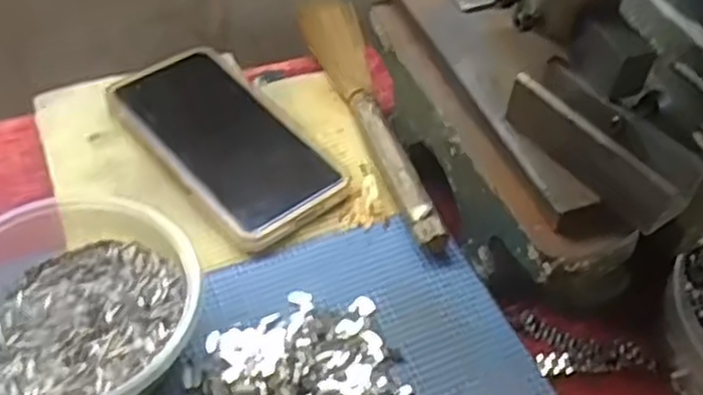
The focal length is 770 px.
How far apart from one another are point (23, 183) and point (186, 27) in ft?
0.855

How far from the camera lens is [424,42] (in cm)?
42.6

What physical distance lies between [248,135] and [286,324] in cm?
13.0

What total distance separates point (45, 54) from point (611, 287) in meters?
0.484

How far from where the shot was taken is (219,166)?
0.444 metres

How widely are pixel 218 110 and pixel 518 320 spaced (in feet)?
0.710

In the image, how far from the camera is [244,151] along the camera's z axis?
45.1cm

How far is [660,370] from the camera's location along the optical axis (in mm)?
384

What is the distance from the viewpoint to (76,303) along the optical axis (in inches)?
14.10

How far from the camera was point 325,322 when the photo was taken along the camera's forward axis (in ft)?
1.251

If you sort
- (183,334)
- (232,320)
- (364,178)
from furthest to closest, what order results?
(364,178)
(232,320)
(183,334)

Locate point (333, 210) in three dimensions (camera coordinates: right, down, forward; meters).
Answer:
(-0.010, 0.007, 0.433)

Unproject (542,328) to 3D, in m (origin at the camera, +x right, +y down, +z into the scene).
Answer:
(0.100, 0.068, 0.398)

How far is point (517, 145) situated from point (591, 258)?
2.52 inches

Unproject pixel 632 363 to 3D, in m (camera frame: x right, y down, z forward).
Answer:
(0.140, 0.083, 0.380)

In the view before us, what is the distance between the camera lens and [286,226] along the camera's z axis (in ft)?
1.380

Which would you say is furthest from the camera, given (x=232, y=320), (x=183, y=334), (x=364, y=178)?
(x=364, y=178)

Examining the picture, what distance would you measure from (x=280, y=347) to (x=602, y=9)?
8.55 inches

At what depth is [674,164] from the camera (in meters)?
0.330

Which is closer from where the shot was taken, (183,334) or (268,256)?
(183,334)

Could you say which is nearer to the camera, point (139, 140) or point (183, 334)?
point (183, 334)

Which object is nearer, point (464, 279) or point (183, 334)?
point (183, 334)

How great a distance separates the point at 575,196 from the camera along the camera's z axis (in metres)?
0.347
